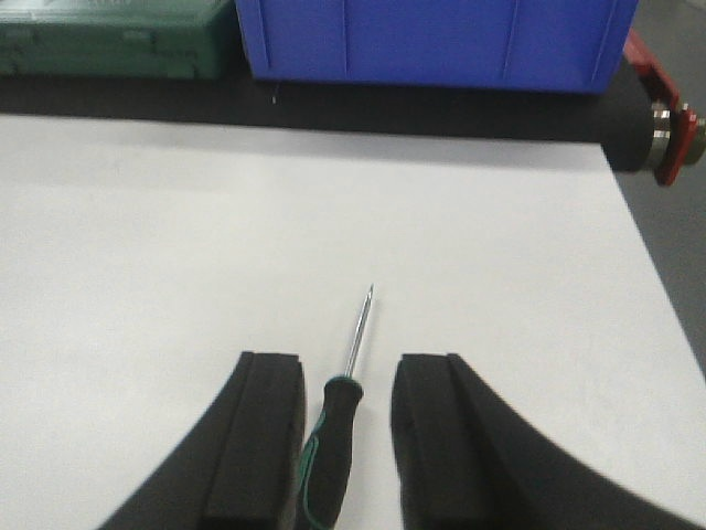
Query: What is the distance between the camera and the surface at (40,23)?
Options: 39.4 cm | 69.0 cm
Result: 69.0 cm
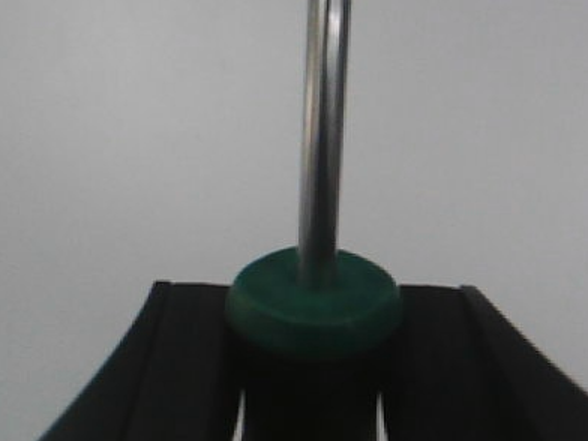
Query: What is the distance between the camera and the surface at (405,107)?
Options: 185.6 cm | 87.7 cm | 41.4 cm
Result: 41.4 cm
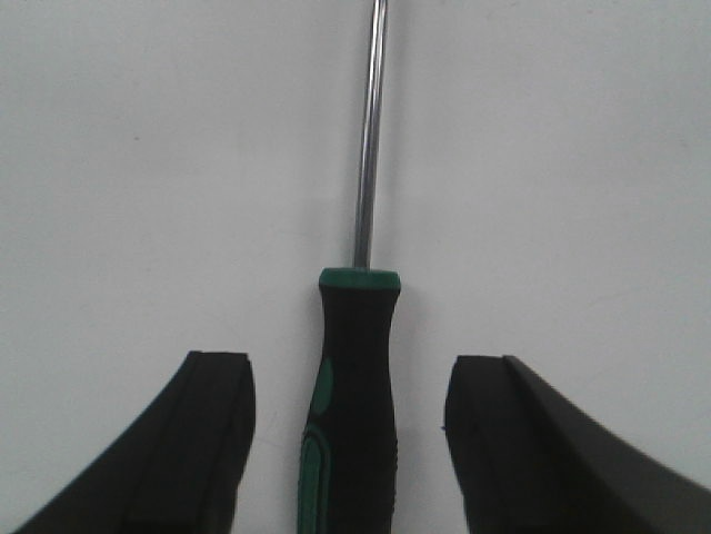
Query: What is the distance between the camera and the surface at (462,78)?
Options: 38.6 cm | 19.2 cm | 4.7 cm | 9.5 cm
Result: 19.2 cm
